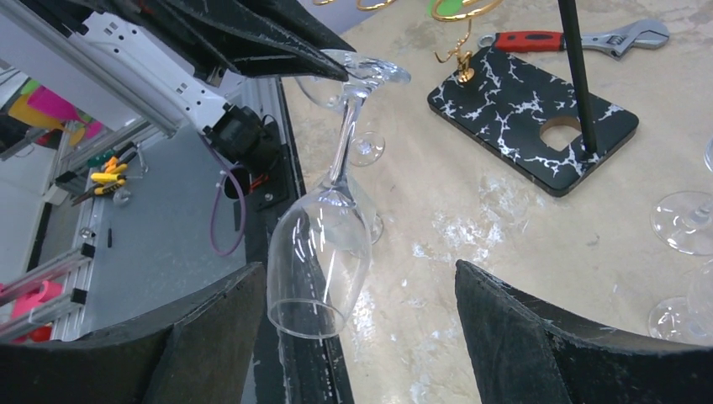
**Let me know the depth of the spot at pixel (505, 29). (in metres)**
0.62

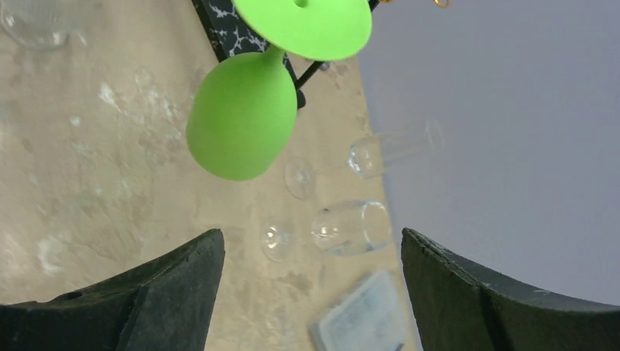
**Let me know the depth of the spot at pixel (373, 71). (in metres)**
0.81

